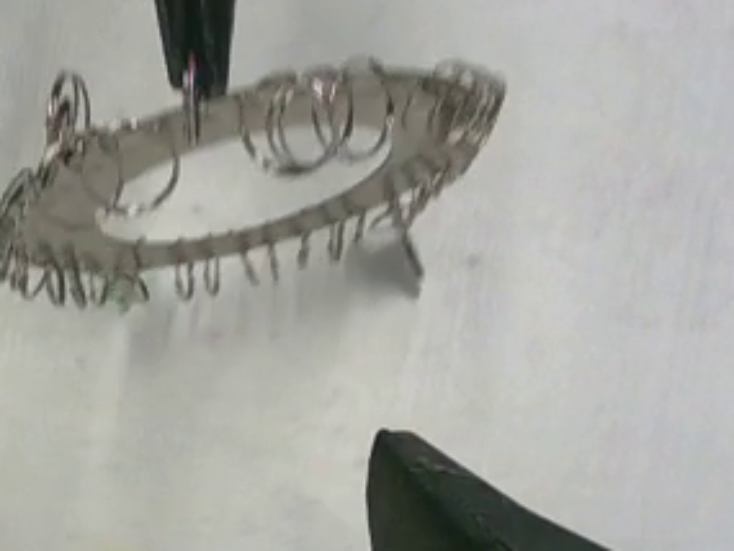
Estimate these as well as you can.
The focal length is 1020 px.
From where the picture was taken, the spot at (390, 516) is about 5.5 in away.
The spot at (397, 14) lies at a distance from the spot at (395, 227) of about 3.7 in.
From where the picture was taken, the spot at (395, 227) is about 16.7 in away.
The range from the camera to the spot at (307, 196) is 16.5 in.
For the spot at (397, 14) versus the spot at (47, 549), the deeper object is the spot at (397, 14).
The spot at (14, 171) lies at roughly 16.0 in from the camera.
The distance from the camera to the spot at (678, 86) is 17.9 in.
